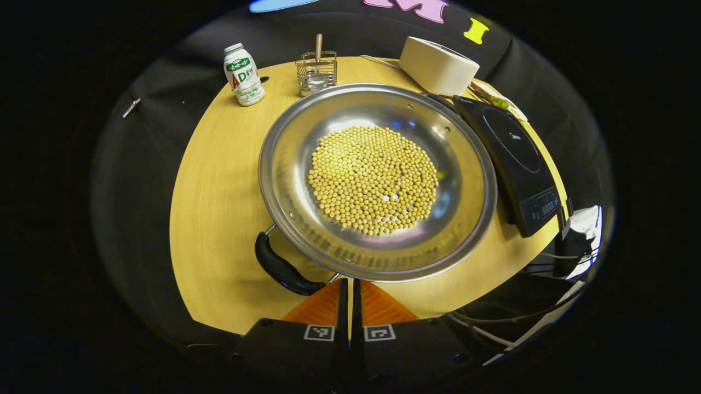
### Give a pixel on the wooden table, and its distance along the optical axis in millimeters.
(219, 192), 233 millimetres

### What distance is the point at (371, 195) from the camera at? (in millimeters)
roughly 207 millimetres

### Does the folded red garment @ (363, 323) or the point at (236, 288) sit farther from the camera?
not visible

